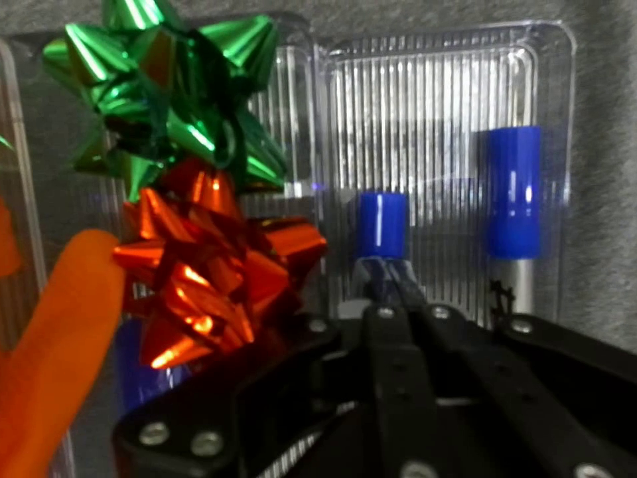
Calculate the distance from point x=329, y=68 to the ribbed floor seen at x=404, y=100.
30 millimeters
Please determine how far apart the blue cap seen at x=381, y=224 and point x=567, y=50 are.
89 millimeters
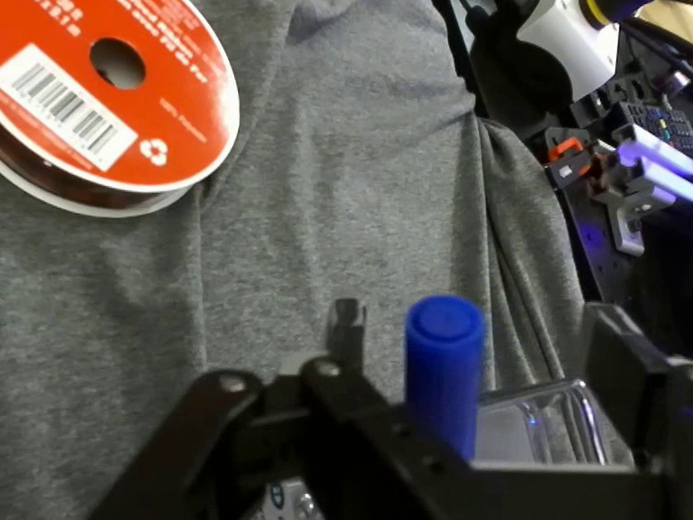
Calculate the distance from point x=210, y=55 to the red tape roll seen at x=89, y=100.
59 millimeters
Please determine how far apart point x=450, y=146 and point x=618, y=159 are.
158 millimeters
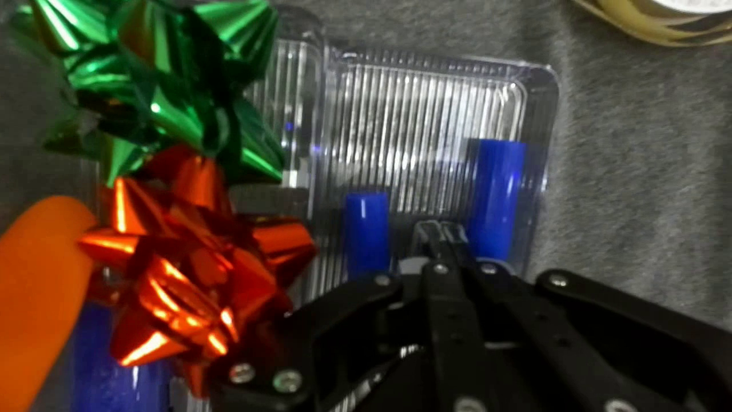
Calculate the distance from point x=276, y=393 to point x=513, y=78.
140 millimeters
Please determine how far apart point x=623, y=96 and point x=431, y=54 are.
78 millimeters
